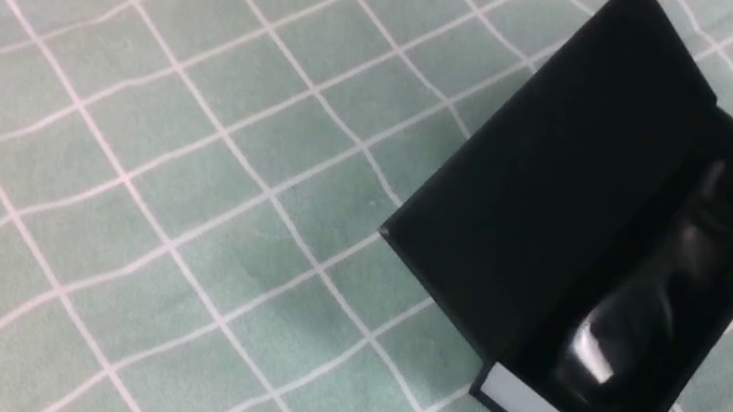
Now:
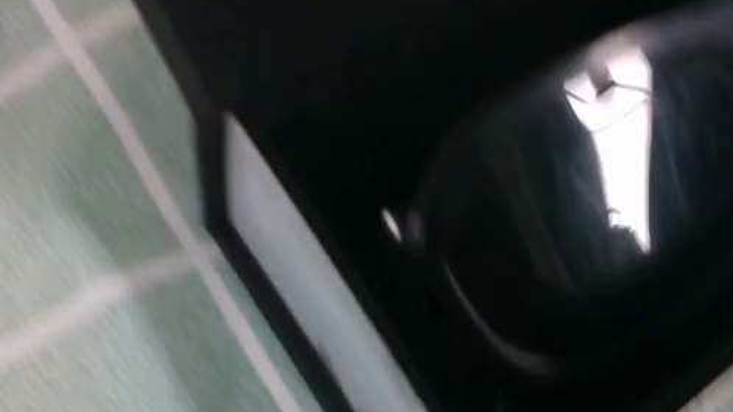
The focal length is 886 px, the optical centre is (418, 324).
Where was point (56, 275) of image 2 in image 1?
[382, 410]
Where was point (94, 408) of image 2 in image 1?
out of view
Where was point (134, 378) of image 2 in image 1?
out of view
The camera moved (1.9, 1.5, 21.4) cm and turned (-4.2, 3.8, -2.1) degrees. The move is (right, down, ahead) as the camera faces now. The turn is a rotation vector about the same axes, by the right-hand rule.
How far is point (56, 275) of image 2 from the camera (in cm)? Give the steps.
In image 1: (382, 410)
Lens distortion: small
Without the rotation = (382, 410) rotated by (4.2, -3.8, 2.1) degrees = (321, 343)
Shift in x = 321 − 56 = 265 px
Pixels from centre = 321 − 418 = -97 px
Depth = (focal length × move right − pixels from centre × move ahead) / shift = (886 × 1.9 − (-97) × 21.4) / 265 = (1683.4 − (-2075.8)) / 265 = 3759.2 / 265 = 14.2 cm
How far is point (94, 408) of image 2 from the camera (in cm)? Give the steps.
In image 1: out of view, so can't triangulate
Estimated depth ≈ 14.0 cm
